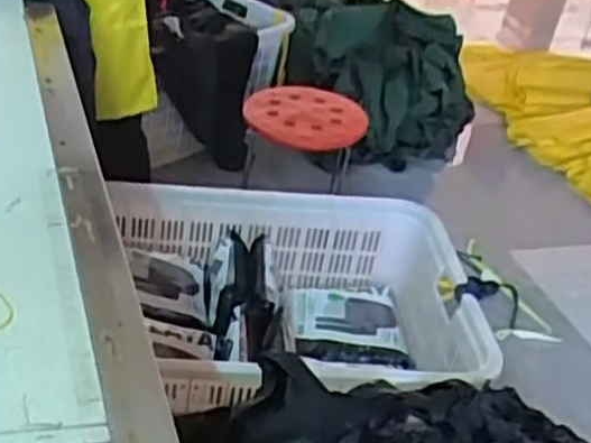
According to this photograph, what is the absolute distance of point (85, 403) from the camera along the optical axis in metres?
0.624

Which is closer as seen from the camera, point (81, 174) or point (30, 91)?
point (81, 174)

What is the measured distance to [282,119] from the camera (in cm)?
201.0

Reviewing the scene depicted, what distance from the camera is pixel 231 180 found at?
102.97 inches

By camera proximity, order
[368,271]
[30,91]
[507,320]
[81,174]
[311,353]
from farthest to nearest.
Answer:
[507,320]
[368,271]
[311,353]
[30,91]
[81,174]

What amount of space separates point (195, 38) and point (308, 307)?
0.992 metres

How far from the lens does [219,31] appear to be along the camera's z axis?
7.973 feet

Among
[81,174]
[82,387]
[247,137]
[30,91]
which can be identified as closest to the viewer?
[82,387]

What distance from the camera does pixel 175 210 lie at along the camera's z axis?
174.7cm

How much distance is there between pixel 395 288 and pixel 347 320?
16.8 centimetres

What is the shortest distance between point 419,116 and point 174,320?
1.514 metres

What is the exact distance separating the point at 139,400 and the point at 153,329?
3.019 ft

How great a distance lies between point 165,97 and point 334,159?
546 millimetres

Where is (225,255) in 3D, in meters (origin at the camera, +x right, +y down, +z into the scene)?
(-0.147, 0.071, 1.741)

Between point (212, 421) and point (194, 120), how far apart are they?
142.8 centimetres

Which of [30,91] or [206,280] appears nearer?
[30,91]

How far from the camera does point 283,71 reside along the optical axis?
2830 mm

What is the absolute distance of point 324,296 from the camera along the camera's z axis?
176.5 cm

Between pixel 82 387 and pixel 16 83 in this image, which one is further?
pixel 16 83

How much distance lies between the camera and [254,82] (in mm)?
2489

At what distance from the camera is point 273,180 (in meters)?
2.581

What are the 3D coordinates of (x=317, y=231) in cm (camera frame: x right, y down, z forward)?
(4.5, 2.3, 176.7)

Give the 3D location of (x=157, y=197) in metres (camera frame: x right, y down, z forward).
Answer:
(-0.292, -0.051, 1.738)
